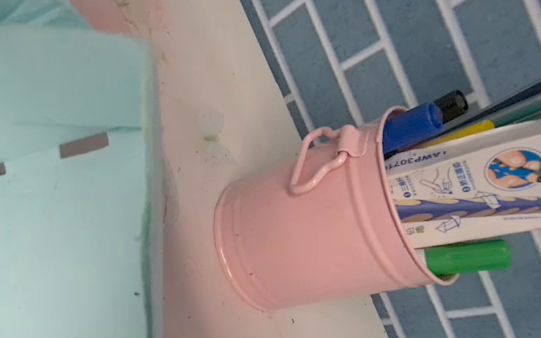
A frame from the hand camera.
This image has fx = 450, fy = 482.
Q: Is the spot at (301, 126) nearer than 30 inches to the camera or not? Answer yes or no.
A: Yes.
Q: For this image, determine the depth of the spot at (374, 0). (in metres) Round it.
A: 0.41 metres.
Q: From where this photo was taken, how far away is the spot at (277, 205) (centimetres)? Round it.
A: 28 centimetres.
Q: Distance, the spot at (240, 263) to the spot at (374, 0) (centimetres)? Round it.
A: 23 centimetres.
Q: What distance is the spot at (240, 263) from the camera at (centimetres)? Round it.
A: 30 centimetres.
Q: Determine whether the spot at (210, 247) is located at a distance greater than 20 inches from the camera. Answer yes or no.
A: No.
